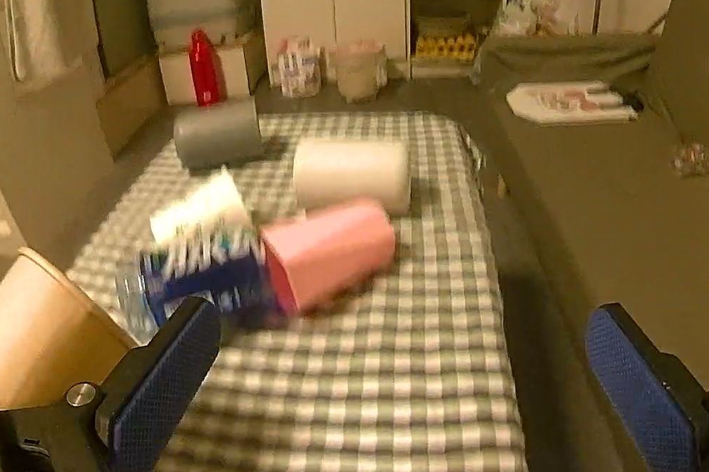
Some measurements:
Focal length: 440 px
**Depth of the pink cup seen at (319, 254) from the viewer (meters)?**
approx. 0.288 meters

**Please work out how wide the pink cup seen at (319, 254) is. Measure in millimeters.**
approx. 60 millimeters

